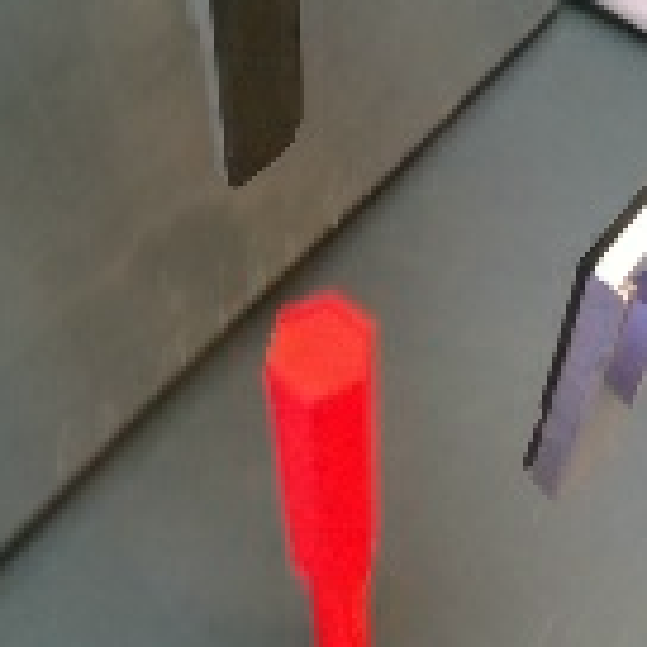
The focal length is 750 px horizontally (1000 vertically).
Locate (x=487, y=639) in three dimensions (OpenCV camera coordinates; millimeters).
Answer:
(50, 72, 219)

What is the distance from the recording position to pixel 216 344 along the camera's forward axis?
0.29 meters

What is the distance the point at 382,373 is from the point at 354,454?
126 mm

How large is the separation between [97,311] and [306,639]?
0.365 feet

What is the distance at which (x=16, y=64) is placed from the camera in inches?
10.03

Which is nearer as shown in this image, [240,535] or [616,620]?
[616,620]

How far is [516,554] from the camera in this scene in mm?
234

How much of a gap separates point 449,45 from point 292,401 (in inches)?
9.60

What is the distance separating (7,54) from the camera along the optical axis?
9.99 inches

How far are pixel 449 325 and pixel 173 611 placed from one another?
0.13 m

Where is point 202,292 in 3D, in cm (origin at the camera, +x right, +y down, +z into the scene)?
(-4.5, -0.8, 28.1)

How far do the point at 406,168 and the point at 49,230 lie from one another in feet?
0.53

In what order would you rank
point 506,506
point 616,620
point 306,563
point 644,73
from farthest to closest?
point 644,73 > point 506,506 > point 616,620 > point 306,563

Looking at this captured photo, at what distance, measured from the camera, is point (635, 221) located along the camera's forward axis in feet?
0.37

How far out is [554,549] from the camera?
23.4 cm

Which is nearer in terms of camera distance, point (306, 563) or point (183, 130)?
point (306, 563)

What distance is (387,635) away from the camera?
222mm

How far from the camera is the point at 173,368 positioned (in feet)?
0.89

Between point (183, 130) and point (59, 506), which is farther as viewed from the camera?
point (183, 130)

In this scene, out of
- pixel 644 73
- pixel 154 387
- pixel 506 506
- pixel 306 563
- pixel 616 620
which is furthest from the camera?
pixel 644 73

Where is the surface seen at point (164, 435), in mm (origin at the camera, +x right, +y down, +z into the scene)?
(-57, 31, 270)

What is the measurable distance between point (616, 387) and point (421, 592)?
0.421ft

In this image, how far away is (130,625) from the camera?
22.9 centimetres
